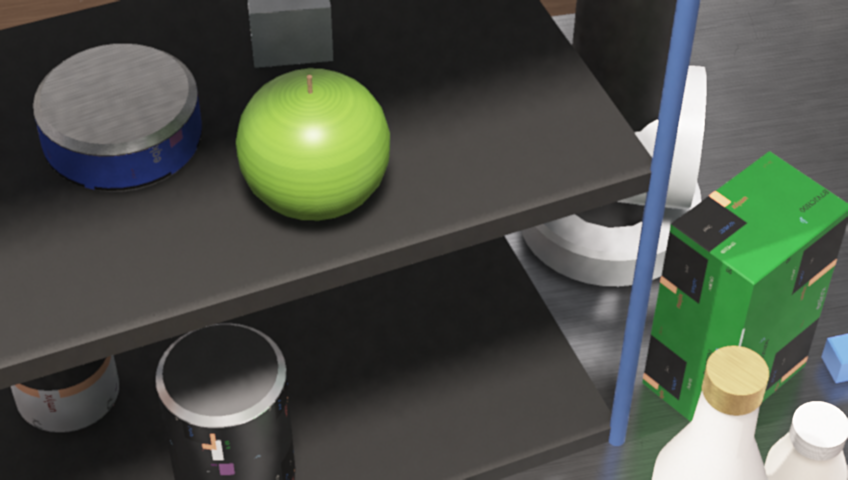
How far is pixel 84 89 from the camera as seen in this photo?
2.744 ft

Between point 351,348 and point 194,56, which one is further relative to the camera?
point 351,348

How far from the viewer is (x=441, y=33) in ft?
3.023

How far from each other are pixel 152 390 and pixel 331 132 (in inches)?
13.04

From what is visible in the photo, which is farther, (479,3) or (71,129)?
(479,3)

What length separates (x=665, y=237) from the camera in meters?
1.103

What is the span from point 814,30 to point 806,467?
530mm

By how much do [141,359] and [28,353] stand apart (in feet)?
0.958

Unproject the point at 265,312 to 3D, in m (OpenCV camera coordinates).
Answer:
(-0.107, 0.049, 1.082)

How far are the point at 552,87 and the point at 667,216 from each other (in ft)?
0.836

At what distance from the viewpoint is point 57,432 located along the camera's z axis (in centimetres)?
101.0

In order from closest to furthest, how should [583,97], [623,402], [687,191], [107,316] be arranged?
[107,316] → [583,97] → [623,402] → [687,191]

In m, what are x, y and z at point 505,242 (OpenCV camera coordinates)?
(0.057, 0.002, 1.126)

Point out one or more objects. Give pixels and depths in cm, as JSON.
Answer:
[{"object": "block", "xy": [290, 31], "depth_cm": 88.4}, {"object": "can", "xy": [226, 406], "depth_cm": 89.4}]

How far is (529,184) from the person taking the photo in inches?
33.10

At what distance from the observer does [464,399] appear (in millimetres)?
1034

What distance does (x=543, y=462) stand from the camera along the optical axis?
3.336 ft

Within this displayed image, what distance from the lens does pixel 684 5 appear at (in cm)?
76.0
